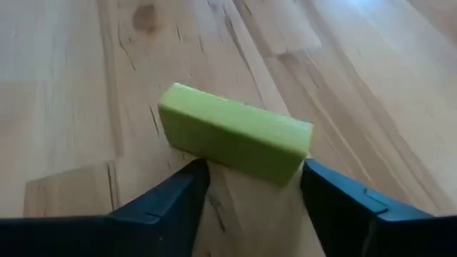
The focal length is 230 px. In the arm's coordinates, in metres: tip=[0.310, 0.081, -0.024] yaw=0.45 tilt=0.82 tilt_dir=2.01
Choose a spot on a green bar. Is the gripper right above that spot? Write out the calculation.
Green bar: at (235, 134)
Spot straight below the gripper: (255, 168)
Error right in the picture: about -0.011 m
Error up in the picture: about 0.001 m
Picture right, in the arm's axes = (cos(yaw), sin(yaw)) = (cos(0.45), sin(0.45)) = (0.900, 0.435)
Picture up, in the arm's axes = (-sin(yaw), cos(yaw)) = (-0.435, 0.900)
Move = error right * picture right + error up * picture up = -0.011 * (0.900, 0.435) + 0.001 * (-0.435, 0.900) = (-0.010, -0.004) m
Goal = tip + move = (0.310, 0.081) + (-0.010, -0.004) = (0.300, 0.077) m
Length of the move = sqrt((-0.010)^2 + (-0.004)^2) = 0.011 m
Lined up (within 0.02 m)? 0.011 < 0.02, so yes
